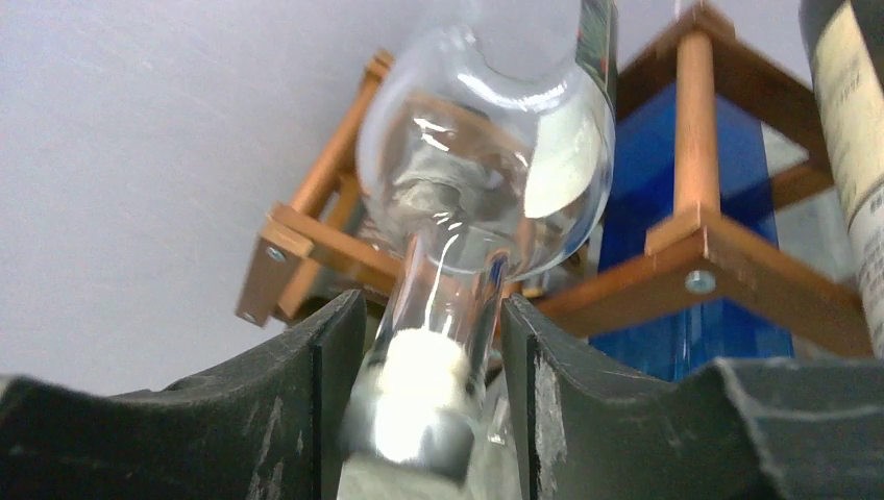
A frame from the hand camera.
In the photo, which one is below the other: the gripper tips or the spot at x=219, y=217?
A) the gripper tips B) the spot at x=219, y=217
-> A
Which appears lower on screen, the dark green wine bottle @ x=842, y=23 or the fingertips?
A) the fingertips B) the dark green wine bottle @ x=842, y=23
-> A
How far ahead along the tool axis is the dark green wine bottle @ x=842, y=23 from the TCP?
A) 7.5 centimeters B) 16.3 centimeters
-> A
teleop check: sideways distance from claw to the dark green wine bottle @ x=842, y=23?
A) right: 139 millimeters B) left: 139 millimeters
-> A
